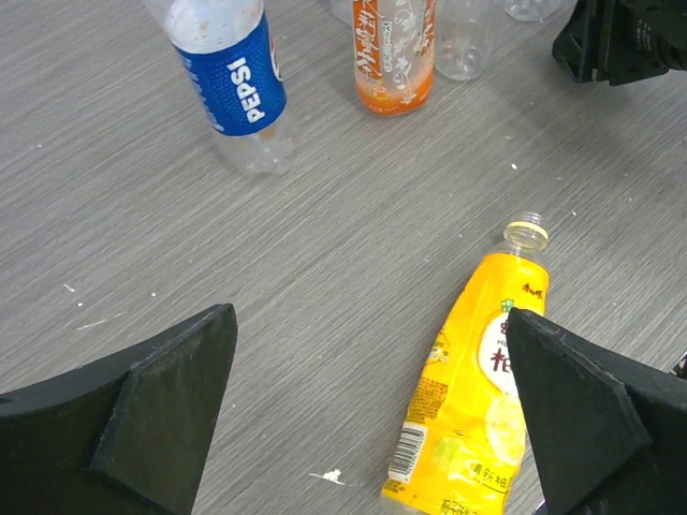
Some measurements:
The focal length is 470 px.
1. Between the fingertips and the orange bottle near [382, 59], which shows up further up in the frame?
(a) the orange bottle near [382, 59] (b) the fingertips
a
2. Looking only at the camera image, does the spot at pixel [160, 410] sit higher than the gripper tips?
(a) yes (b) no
b
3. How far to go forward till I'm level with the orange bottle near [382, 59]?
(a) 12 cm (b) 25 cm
b
